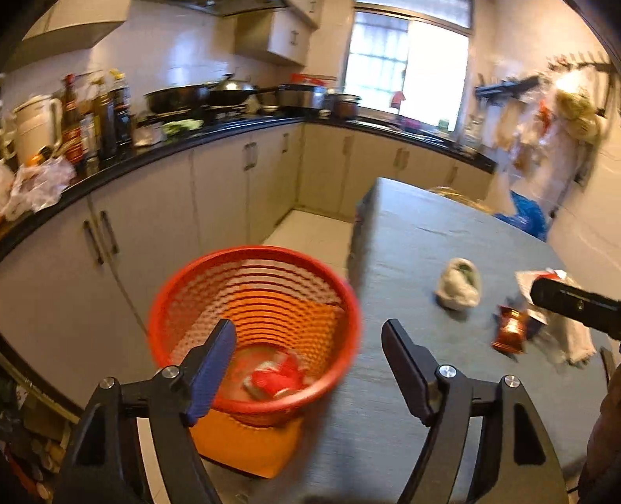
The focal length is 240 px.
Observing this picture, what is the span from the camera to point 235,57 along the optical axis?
1266mm

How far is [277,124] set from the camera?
120.0cm

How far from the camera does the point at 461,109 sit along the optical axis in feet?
5.139

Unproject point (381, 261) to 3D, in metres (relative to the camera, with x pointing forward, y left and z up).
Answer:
(0.312, -0.094, -0.013)

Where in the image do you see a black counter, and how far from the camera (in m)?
(240, 129), 0.892 m

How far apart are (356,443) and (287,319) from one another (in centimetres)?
18.9

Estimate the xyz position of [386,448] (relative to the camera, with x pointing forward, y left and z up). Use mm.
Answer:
(125, -55, -142)

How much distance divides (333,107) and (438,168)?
3.234 ft

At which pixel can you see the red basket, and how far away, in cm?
(217,280), 28.4 cm

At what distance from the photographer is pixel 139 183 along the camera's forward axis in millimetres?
516

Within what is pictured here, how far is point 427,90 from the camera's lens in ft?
5.337

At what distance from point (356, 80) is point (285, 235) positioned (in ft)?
5.324

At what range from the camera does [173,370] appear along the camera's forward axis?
0.224 feet

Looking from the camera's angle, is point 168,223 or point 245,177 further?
point 245,177

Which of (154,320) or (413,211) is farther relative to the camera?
(413,211)

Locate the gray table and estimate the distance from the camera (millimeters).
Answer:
[409, 241], 371 millimeters

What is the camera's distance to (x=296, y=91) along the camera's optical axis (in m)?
1.441

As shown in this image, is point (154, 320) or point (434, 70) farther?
point (434, 70)

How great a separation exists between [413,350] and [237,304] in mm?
257

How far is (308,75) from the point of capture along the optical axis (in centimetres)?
179.5
